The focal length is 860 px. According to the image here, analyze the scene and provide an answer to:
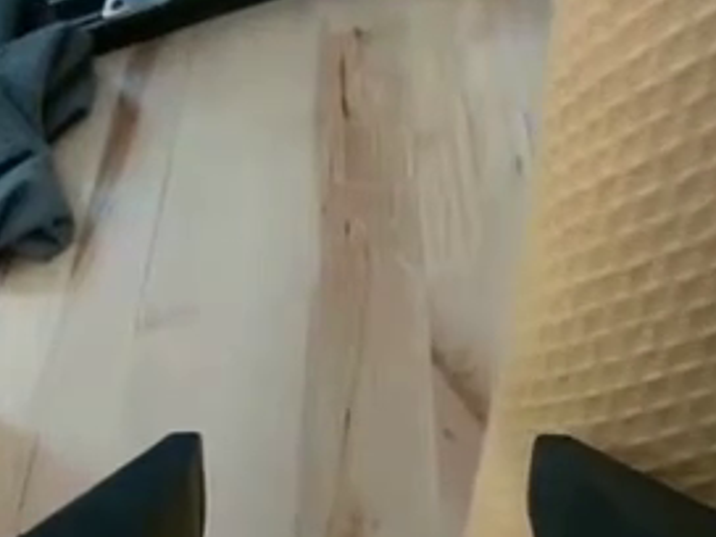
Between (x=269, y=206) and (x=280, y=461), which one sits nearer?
(x=280, y=461)

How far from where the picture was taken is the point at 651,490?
0.290ft

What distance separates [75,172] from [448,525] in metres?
0.323

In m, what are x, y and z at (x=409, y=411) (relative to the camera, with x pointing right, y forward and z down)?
(0.018, 0.318, 0.054)

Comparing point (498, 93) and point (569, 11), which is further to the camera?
point (498, 93)

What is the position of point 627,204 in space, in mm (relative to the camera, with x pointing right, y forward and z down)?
(31, 101, -7)

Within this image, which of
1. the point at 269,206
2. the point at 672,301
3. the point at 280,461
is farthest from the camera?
the point at 269,206

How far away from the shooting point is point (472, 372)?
323 millimetres

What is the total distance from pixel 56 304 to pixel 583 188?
1.204 feet

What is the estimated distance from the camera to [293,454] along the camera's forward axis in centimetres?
32.1

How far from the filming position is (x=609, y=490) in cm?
8.8

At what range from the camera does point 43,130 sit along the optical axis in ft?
1.653

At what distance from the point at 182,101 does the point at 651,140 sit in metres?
0.443

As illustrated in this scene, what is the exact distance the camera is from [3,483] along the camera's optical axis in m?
0.357

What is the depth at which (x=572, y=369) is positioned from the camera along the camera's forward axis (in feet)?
0.363

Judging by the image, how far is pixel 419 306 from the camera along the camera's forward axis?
0.351m

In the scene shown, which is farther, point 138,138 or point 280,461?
point 138,138

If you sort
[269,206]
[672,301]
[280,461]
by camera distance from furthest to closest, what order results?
[269,206] > [280,461] > [672,301]

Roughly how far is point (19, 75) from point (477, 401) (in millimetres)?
352

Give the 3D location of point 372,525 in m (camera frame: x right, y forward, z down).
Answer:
(0.004, 0.290, 0.088)

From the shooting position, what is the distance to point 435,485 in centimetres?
29.3

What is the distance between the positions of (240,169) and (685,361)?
1.201 feet

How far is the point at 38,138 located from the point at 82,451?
0.216 metres
